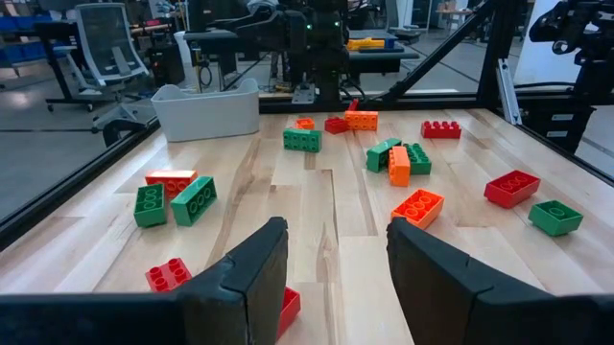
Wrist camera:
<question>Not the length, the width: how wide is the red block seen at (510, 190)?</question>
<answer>0.038 m.</answer>
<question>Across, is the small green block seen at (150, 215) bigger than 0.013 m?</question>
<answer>Yes.</answer>
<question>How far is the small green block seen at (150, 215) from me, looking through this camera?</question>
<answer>0.351 m.</answer>
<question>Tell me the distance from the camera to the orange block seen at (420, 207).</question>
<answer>0.340 m.</answer>
